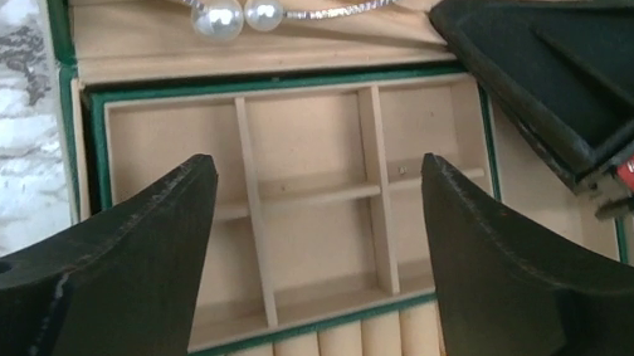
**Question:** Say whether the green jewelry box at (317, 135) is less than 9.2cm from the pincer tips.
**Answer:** yes

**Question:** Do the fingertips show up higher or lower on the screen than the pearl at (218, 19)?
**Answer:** lower

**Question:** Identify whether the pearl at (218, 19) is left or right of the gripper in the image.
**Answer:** left

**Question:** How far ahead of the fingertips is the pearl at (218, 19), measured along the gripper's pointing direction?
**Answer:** approx. 4cm

